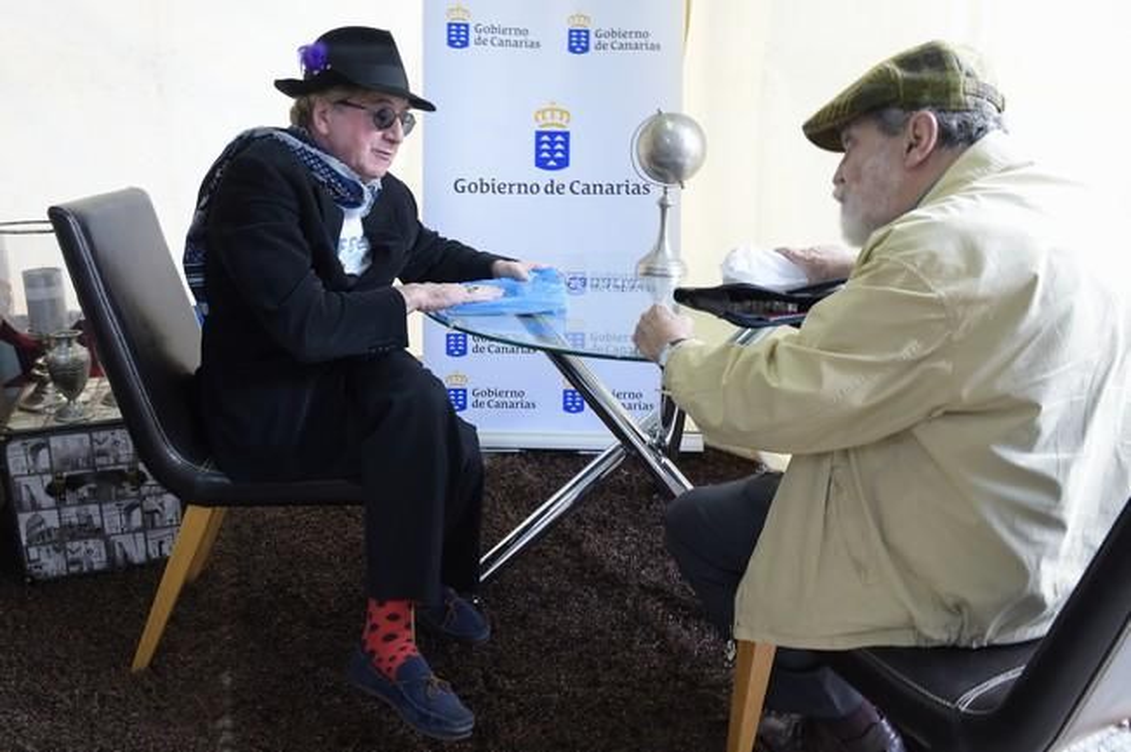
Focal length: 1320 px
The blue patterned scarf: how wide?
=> About 0.32 m
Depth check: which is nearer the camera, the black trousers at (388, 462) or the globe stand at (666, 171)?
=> The black trousers
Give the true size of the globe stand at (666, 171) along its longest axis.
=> About 0.42 m
